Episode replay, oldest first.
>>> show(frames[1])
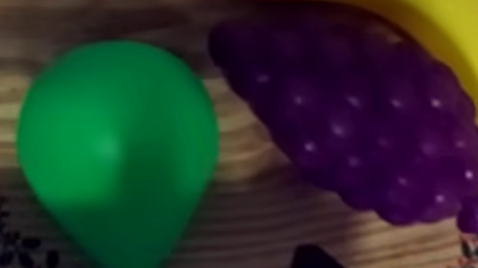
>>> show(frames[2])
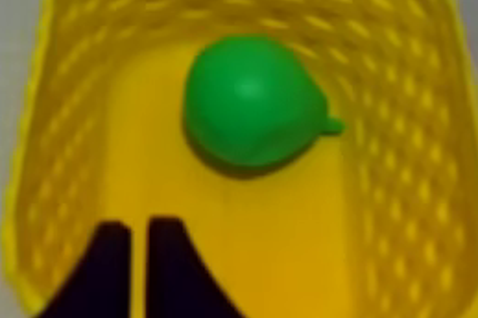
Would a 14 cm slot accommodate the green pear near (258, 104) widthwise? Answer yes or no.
yes

